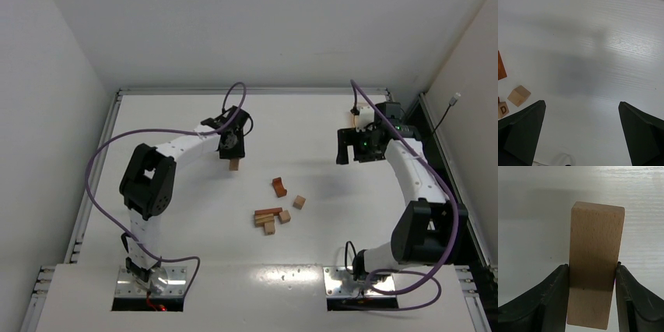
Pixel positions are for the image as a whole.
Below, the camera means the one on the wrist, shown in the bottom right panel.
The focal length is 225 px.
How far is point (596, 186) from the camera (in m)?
0.185
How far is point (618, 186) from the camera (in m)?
0.187
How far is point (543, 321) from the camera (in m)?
0.081
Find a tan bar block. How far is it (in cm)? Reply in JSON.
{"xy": [597, 235], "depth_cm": 12.9}
